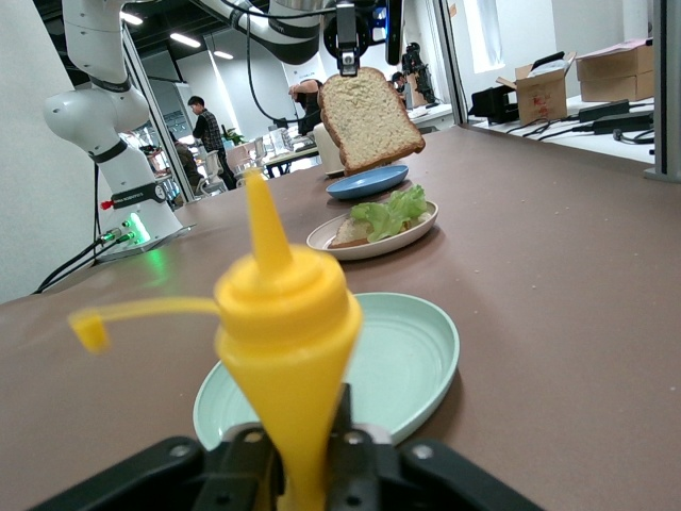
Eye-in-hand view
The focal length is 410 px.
- Can you tell if the spot at pixel (495, 116) is more than 300 centimetres away from the camera?
[A] No [B] Yes
- A
- How far does the camera sit from the spot at pixel (179, 327)?
[A] 51.3 centimetres [B] 73.4 centimetres [C] 35.8 centimetres [D] 25.0 centimetres
- A
- What depth would a depth sensor at the camera report for the spot at pixel (560, 471)?
[A] 3.4 centimetres [B] 11.1 centimetres [C] 6.1 centimetres [D] 20.1 centimetres
- D
